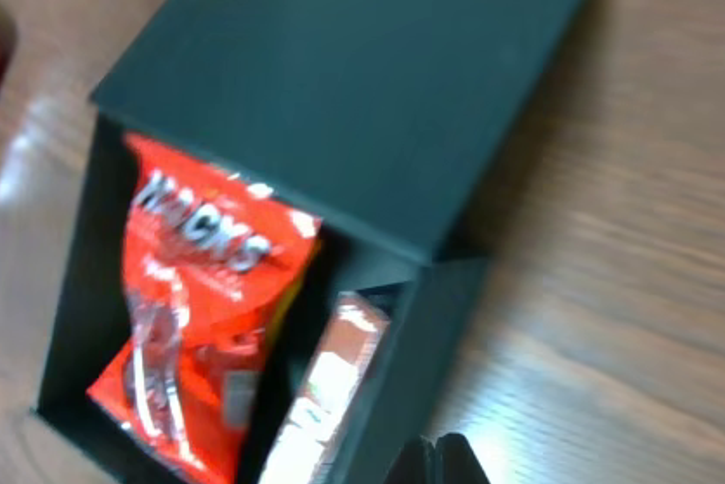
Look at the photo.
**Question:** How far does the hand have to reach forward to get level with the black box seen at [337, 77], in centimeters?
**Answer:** 19 cm.

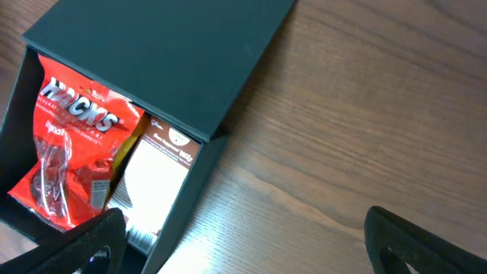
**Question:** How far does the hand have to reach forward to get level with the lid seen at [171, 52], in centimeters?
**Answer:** 16 cm.

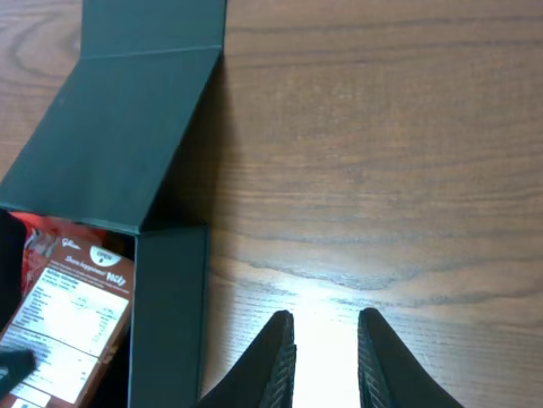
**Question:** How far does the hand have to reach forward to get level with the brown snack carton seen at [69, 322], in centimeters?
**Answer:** 16 cm.

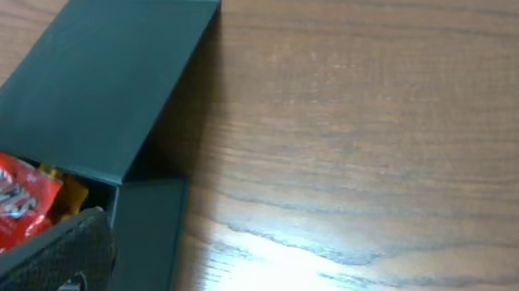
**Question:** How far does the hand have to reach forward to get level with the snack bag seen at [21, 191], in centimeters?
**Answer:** 22 cm.

